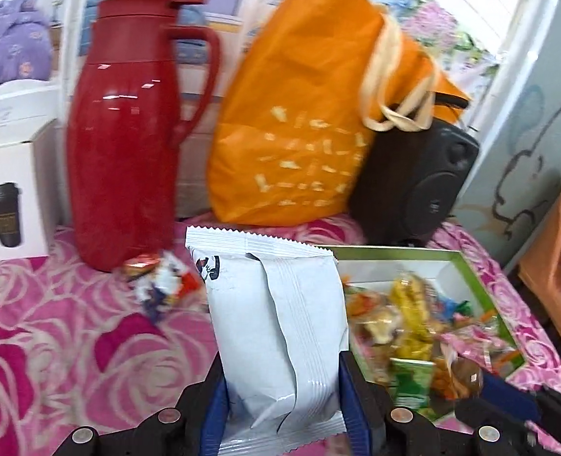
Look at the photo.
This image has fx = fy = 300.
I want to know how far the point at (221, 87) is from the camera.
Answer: 34.8 centimeters
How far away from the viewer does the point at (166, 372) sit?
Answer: 22.8 centimeters
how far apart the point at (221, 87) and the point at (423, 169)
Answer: 28.0 centimeters
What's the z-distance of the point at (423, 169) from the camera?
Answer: 36.9 centimeters
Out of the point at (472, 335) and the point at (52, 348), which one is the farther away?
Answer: the point at (472, 335)
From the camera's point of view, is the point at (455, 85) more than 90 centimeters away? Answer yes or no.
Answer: no
